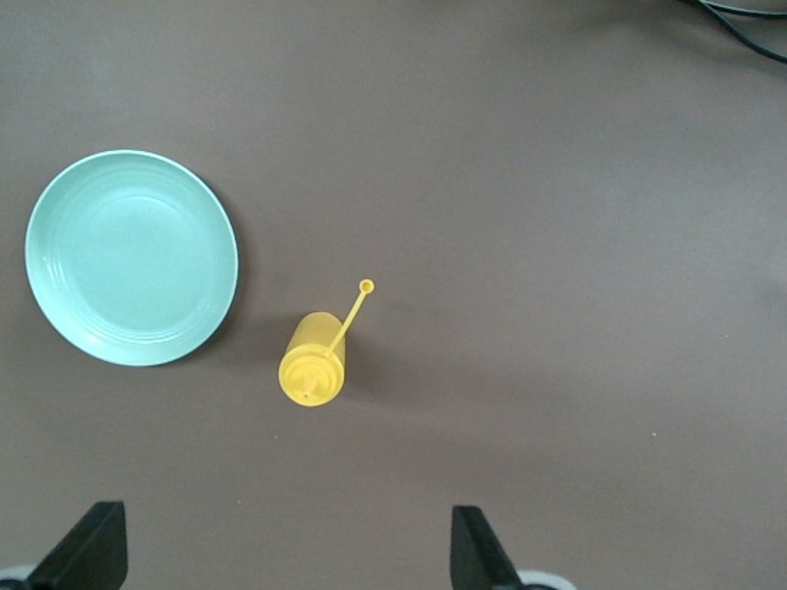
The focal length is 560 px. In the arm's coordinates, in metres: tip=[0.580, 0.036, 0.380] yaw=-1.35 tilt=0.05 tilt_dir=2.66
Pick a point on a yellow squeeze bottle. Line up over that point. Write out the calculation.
Yellow squeeze bottle: at (312, 370)
Where the gripper would land: (322, 341)
Gap right in the image: about -0.005 m
Gap up in the image: about -0.015 m
Image right, in the arm's axes = (cos(yaw), sin(yaw)) = (cos(-1.35), sin(-1.35)) = (0.219, -0.976)
Image up, in the arm's axes = (-sin(yaw), cos(yaw)) = (0.976, 0.219)
Move = gap right * image right + gap up * image up = -0.005 * (0.219, -0.976) + (-0.015) * (0.976, 0.219) = (-0.016, 0.002) m
Target = tip + move = (0.580, 0.036) + (-0.016, 0.002) = (0.564, 0.038) m
Distance to move = sqrt((-0.016)^2 + 0.002^2) = 0.016 m
Lined up before moving (within 0.02 m)? 0.016 < 0.02, so yes
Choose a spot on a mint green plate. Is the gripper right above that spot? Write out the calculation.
Mint green plate: at (130, 239)
Where the gripper would land: (322, 341)
Gap right in the image: about -0.186 m
Gap up in the image: about 0.078 m
Image right, in the arm's axes = (cos(yaw), sin(yaw)) = (cos(-1.35), sin(-1.35)) = (0.219, -0.976)
Image up, in the arm's axes = (-sin(yaw), cos(yaw)) = (0.976, 0.219)
Move = gap right * image right + gap up * image up = -0.186 * (0.219, -0.976) + 0.078 * (0.976, 0.219) = (0.035, 0.199) m
Target = tip + move = (0.580, 0.036) + (0.035, 0.199) = (0.615, 0.235) m
Distance to move = sqrt(0.035^2 + 0.199^2) = 0.202 m
Lined up (within 0.02 m)? 0.202 >= 0.02, so no
